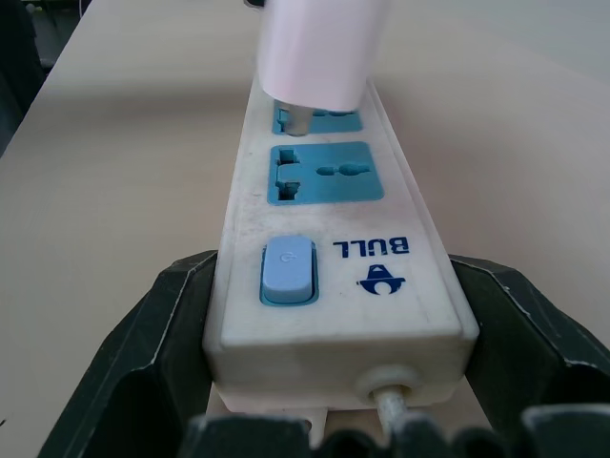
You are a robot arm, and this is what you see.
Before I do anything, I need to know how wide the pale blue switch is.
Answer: approximately 0.4in
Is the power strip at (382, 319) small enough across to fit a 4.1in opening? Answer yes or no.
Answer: yes
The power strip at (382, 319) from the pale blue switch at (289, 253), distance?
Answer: approximately 1.0in
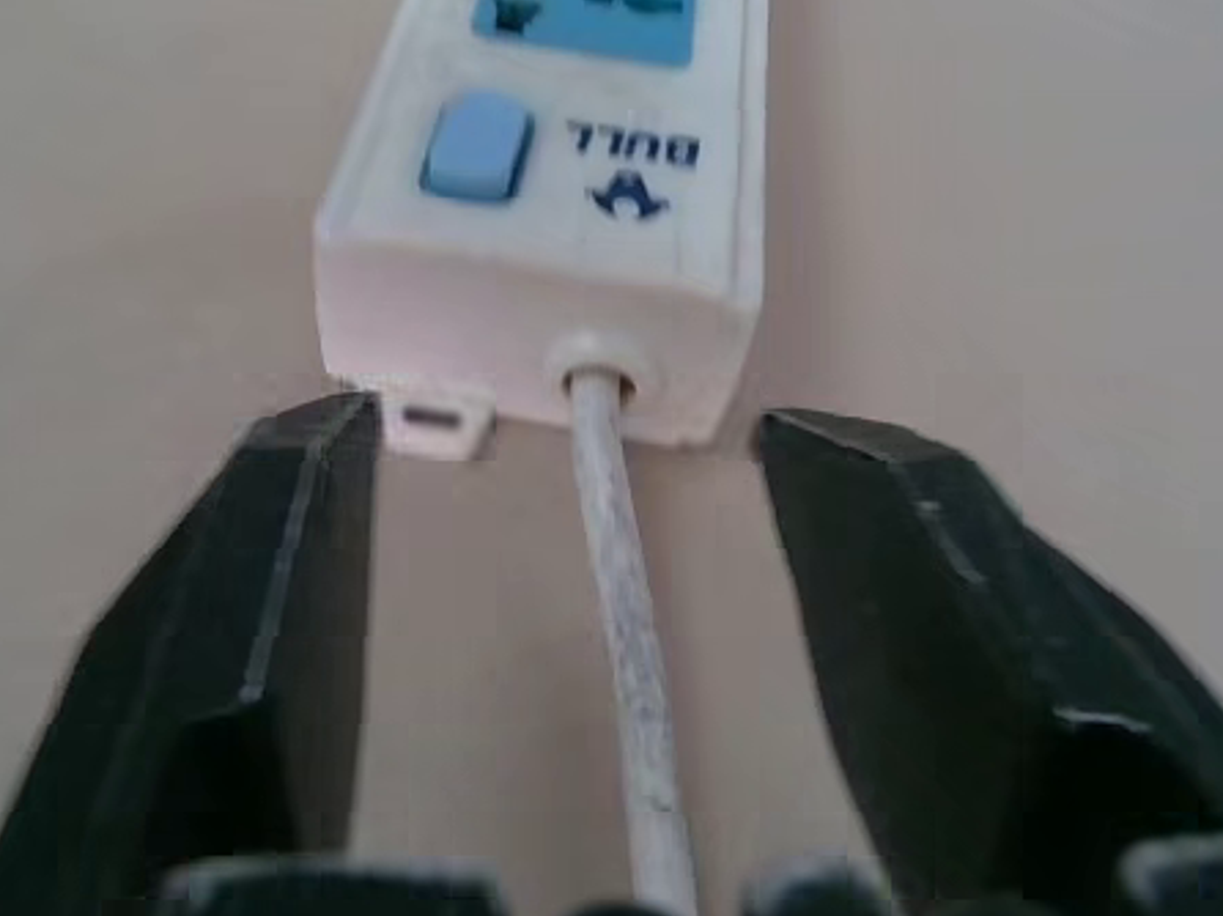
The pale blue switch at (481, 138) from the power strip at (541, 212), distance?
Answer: approximately 0.6in
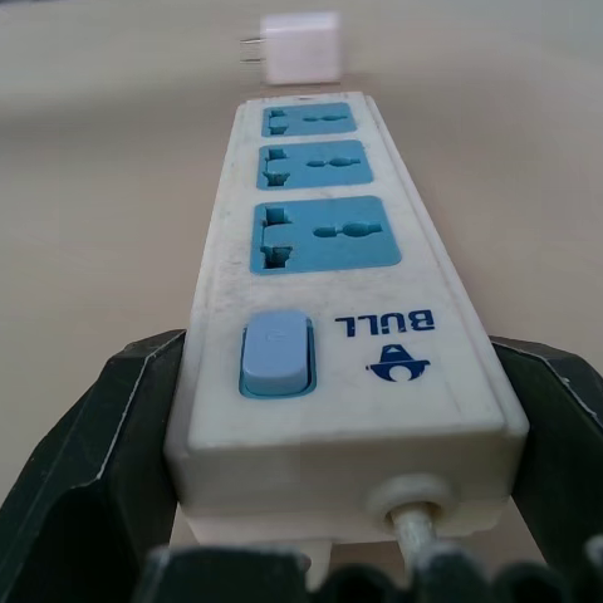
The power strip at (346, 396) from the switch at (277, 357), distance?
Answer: approximately 0.5in
